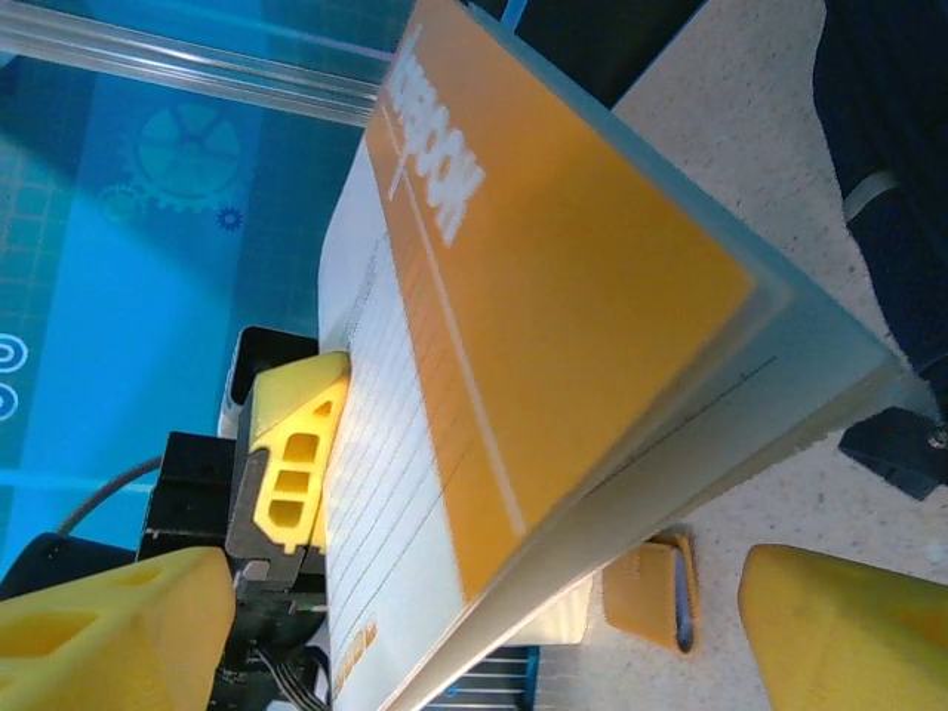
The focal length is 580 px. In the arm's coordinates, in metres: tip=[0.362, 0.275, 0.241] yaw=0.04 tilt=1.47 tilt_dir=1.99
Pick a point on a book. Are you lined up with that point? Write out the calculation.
Book: pixel (584, 351)
Spot straight below the gripper: (484, 576)
Offset right in the picture: about 0.040 m
Offset up in the picture: about 0.014 m
Picture right, in the arm's axes = (cos(yaw), sin(yaw)) = (cos(0.04), sin(0.04)) = (0.999, 0.040)
Picture up, in the arm's axes = (-sin(yaw), cos(yaw)) = (-0.040, 0.999)
Move = offset right * picture right + offset up * picture up = 0.040 * (0.999, 0.040) + 0.014 * (-0.040, 0.999) = (0.039, 0.016) m
Target = tip + move = (0.362, 0.275) + (0.039, 0.016) = (0.401, 0.291) m
Distance to move = sqrt(0.039^2 + 0.016^2) = 0.042 m
Lined up (within 0.02 m)? 0.042 >= 0.02, so no
